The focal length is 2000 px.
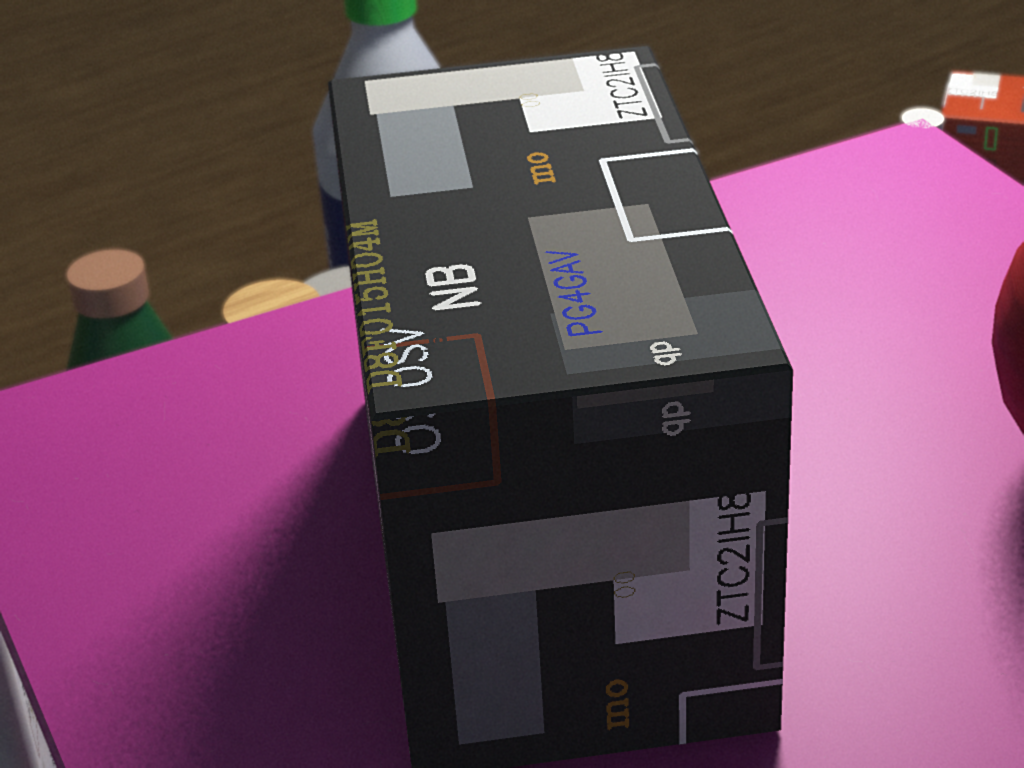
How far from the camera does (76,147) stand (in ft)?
8.897

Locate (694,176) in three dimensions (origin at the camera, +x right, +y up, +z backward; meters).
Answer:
(0.032, 0.036, -0.346)

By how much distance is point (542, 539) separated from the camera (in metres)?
0.311

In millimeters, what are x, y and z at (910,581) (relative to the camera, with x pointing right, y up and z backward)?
(74, -37, -373)

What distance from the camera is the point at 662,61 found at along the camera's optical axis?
9.287 ft

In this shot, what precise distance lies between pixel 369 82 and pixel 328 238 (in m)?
0.507

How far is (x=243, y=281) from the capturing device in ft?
7.895

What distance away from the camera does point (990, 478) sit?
0.396 metres

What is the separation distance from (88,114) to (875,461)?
8.233 ft

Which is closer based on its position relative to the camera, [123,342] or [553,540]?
[553,540]

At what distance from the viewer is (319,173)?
870 mm

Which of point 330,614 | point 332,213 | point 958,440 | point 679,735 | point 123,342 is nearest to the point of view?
point 679,735

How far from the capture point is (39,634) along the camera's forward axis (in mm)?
373

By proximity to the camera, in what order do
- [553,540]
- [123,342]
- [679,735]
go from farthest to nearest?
[123,342] → [679,735] → [553,540]

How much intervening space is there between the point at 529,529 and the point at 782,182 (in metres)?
0.211

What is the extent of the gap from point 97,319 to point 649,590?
499 mm

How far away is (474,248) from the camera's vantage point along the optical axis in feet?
1.085

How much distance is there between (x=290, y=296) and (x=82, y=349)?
0.201 m

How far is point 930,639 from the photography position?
36.0cm

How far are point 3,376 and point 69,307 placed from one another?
14.8 cm

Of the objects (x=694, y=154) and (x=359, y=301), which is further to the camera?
(x=694, y=154)

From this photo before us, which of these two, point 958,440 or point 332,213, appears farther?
point 332,213

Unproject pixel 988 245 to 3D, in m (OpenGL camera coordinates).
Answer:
(0.112, 0.032, -0.468)
